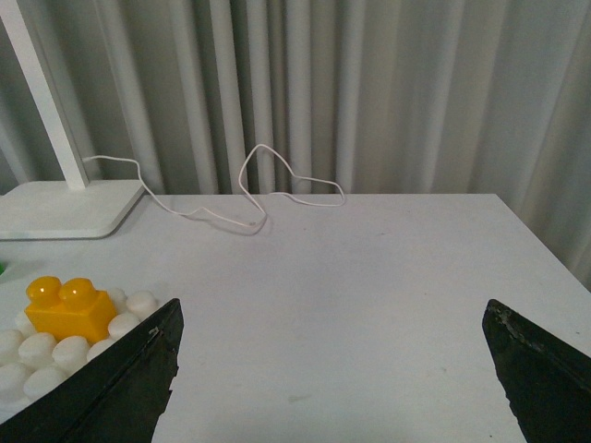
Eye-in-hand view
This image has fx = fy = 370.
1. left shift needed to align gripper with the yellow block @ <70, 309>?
Yes
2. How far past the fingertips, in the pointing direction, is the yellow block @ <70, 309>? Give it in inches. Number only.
5.7
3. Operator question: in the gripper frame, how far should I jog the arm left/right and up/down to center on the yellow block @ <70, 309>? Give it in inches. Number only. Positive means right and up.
(-7.5, -5.3)
